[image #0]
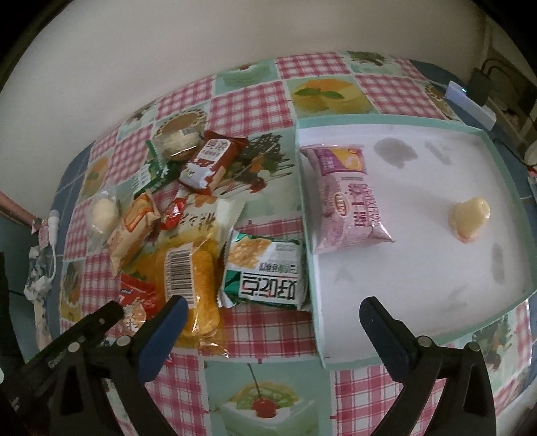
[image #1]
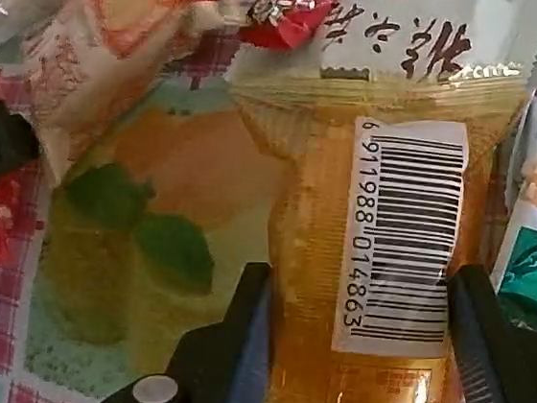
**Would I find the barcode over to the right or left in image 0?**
Left.

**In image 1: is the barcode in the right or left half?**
Right.

